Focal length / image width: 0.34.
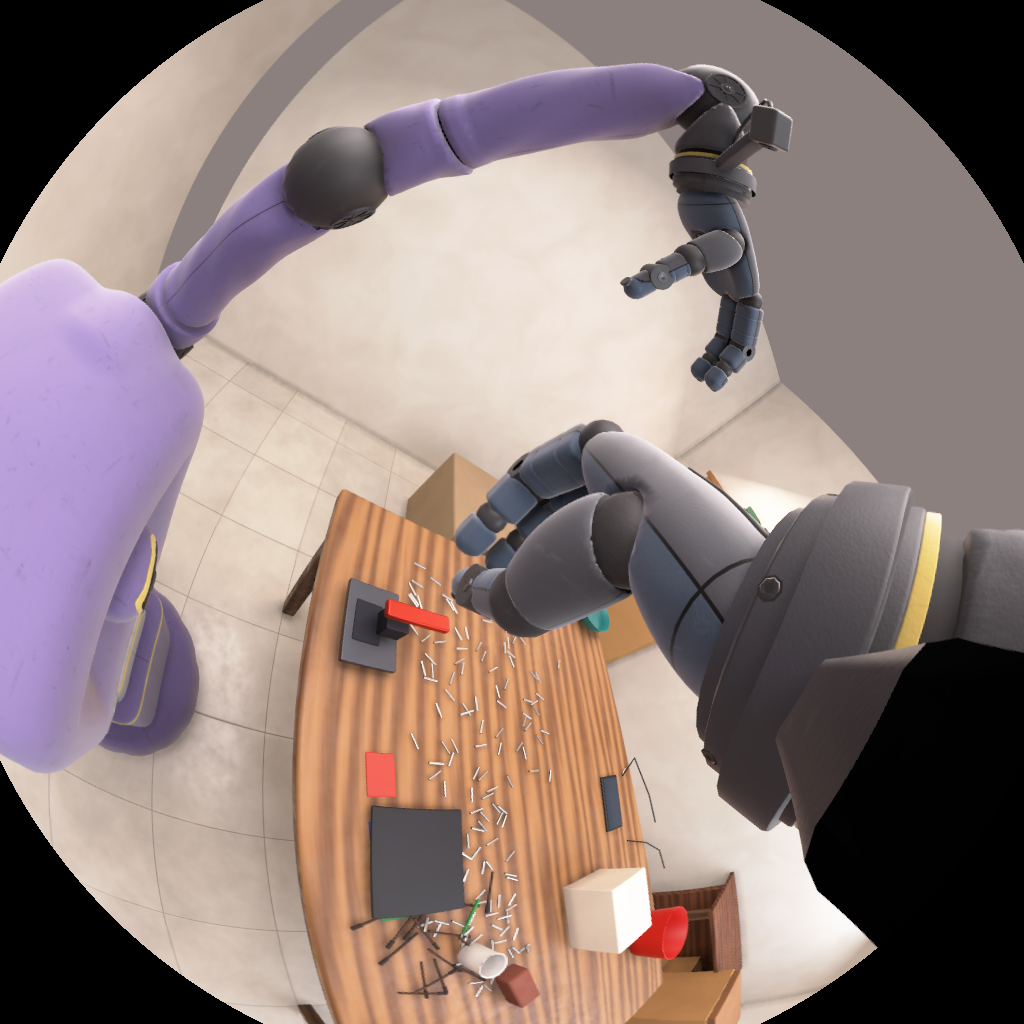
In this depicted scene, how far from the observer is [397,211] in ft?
3.77

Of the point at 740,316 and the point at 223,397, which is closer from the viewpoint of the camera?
the point at 740,316

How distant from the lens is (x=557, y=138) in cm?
13.3

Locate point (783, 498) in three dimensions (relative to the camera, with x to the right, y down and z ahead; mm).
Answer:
(1856, -92, 1833)

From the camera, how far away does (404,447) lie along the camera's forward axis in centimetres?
225.9

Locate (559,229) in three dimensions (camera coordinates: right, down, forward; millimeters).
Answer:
(242, -1438, 1320)

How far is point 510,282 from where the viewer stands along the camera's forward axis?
1531 mm

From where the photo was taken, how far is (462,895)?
357 millimetres

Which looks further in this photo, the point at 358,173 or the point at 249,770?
the point at 249,770

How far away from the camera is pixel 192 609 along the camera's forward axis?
82.2cm

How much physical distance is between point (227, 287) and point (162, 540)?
1.248ft

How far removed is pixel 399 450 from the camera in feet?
7.44

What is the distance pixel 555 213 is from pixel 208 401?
2023 millimetres

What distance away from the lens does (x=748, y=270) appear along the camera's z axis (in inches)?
6.19

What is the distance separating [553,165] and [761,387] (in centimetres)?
221.6

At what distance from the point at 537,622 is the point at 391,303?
6.389 ft

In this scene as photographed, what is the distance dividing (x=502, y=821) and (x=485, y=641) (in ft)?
1.58

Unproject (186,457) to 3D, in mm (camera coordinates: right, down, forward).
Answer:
(-334, -56, 236)

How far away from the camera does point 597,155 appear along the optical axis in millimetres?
993

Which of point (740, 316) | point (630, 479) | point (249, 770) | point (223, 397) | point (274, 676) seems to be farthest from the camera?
point (223, 397)

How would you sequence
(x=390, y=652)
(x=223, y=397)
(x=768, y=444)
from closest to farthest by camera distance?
(x=390, y=652), (x=223, y=397), (x=768, y=444)

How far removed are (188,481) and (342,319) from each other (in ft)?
3.81

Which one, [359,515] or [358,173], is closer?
[358,173]
